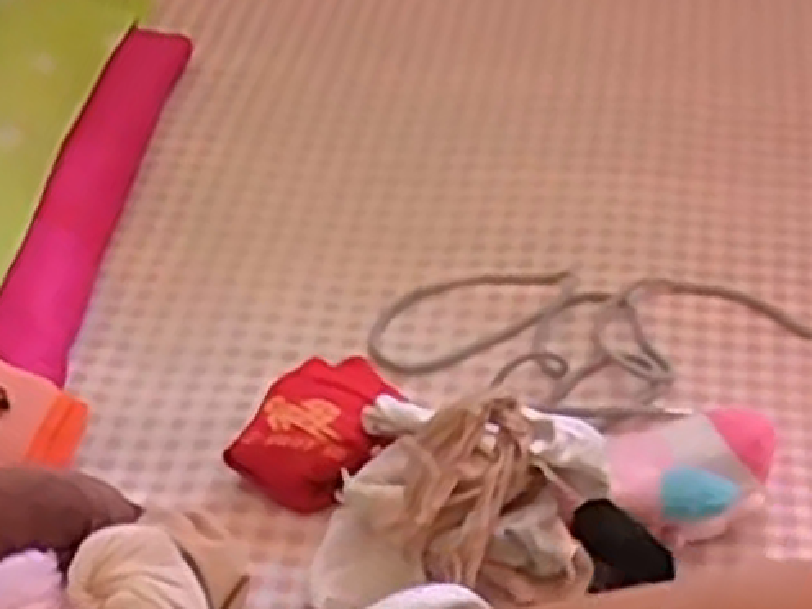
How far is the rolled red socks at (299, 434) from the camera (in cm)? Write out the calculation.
Edges: (367, 359), (264, 495)
True size ≈ 9.2 cm
Size in the image = √((367 − 264)² + (495 − 359)²) = 171 px
Focal length ≈ 1230 px
Distance from the camera = focal length × true size / size in the image = 1230 × 9.2 / 171 = 66.2 cm
